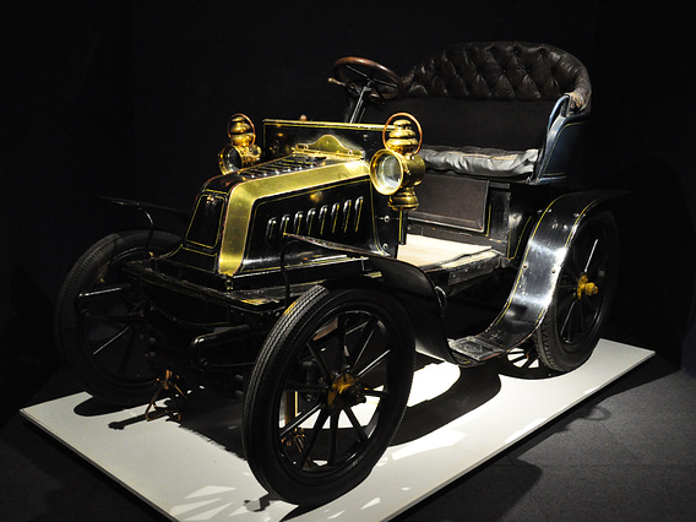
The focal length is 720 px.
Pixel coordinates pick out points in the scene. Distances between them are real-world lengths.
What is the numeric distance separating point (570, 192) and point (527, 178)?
1.11ft

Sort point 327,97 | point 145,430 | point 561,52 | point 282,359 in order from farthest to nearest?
1. point 327,97
2. point 561,52
3. point 145,430
4. point 282,359

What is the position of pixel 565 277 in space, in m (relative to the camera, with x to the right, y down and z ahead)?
(1.09, 0.08, 3.60)

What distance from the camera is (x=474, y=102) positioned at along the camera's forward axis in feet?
14.1

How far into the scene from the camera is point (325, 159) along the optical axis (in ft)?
9.66

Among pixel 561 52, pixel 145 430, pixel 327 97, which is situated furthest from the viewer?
pixel 327 97

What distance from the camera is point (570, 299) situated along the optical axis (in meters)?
3.60

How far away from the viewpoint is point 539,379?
11.7ft

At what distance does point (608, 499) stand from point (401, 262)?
116cm

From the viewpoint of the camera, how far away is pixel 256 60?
444 centimetres

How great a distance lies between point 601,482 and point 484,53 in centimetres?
256

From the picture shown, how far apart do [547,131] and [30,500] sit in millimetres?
2699

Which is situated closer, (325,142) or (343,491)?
(343,491)

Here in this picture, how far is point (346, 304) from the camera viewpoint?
235 centimetres

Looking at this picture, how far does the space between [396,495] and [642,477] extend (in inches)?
40.3

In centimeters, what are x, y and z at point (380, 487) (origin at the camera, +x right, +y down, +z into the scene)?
(11, 80, 253)

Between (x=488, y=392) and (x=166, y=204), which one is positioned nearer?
(x=488, y=392)

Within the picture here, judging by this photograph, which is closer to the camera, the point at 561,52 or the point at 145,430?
the point at 145,430

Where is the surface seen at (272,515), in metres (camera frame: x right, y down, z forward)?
(-0.25, 0.83, 2.34)

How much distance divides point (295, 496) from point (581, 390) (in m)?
1.71

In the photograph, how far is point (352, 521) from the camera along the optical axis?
2313mm

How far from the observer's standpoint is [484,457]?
2754mm

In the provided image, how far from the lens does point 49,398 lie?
3.31 metres
